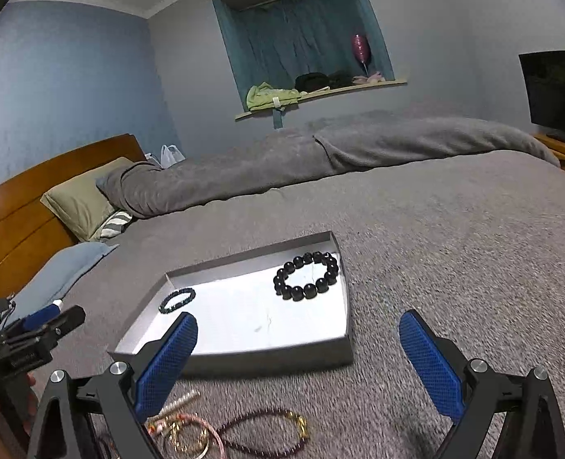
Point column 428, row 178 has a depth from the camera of 49.0 cm.
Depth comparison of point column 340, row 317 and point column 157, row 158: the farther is point column 157, row 158.
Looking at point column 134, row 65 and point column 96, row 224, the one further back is point column 134, row 65.
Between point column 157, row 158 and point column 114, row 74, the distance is 91.8 cm.
